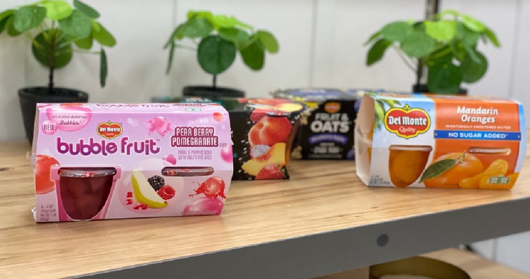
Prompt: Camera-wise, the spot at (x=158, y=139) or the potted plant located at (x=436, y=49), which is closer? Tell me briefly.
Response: Pretty sure it's the spot at (x=158, y=139).

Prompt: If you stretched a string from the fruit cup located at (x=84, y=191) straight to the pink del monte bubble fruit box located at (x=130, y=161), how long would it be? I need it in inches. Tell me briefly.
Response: Just about 1.8 in.

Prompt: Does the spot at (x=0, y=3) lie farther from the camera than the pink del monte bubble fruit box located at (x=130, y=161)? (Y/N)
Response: Y

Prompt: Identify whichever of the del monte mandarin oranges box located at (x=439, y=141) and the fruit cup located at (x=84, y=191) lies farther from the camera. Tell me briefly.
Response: The del monte mandarin oranges box, it's more distant.

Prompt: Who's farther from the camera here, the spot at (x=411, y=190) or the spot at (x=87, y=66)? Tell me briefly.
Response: The more distant is the spot at (x=87, y=66).

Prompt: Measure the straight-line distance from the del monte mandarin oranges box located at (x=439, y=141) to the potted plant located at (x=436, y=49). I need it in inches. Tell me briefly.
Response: It's about 12.5 in.

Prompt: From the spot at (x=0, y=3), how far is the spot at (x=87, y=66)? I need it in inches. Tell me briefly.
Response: Looks like 5.0 in.

